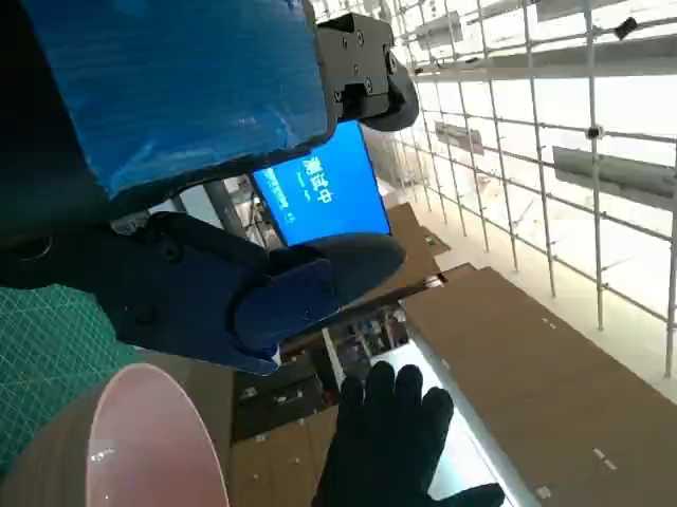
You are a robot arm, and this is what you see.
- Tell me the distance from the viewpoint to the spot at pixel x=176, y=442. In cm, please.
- Approximately 34.9 cm.
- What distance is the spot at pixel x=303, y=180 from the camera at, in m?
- Its depth is about 1.237 m.
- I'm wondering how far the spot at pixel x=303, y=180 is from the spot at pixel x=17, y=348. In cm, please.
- It's about 97.8 cm.
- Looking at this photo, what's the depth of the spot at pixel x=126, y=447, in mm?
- Approximately 333 mm.
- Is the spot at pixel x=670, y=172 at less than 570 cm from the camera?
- Yes.
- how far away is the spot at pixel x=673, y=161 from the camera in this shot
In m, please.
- I'd say 2.419 m.
